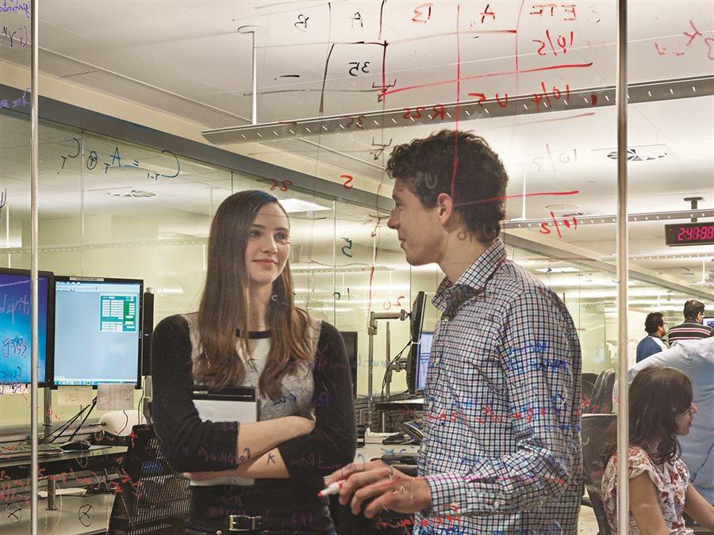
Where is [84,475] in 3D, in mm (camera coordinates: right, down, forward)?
(-1176, 900, 3527)

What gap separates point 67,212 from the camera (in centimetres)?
366

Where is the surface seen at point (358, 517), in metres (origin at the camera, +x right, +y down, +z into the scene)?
(0.00, 0.49, 1.59)

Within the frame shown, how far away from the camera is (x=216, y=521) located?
1.63 meters

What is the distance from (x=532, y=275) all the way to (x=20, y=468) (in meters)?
2.29

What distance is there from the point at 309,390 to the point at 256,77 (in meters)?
0.74

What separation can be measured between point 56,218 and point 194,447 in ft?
10.1

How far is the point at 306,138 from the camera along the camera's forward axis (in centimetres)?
158

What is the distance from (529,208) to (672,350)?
0.45 m

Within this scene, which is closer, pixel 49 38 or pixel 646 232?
pixel 646 232

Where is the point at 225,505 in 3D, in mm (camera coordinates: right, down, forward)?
(-262, 474, 1630)

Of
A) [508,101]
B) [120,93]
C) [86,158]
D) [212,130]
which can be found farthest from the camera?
[120,93]

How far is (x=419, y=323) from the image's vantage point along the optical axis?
152cm

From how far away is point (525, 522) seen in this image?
1328 mm

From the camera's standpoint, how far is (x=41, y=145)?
4.02 m

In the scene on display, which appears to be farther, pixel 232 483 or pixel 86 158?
pixel 86 158

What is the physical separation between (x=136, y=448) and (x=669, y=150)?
1.90 meters

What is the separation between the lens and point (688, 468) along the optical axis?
1.56 meters

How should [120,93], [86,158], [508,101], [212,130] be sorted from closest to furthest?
[508,101]
[212,130]
[86,158]
[120,93]

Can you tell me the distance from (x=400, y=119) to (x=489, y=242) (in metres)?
0.31

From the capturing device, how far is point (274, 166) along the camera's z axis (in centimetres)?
168

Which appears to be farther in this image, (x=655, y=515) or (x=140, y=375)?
(x=140, y=375)

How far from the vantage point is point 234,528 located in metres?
1.62
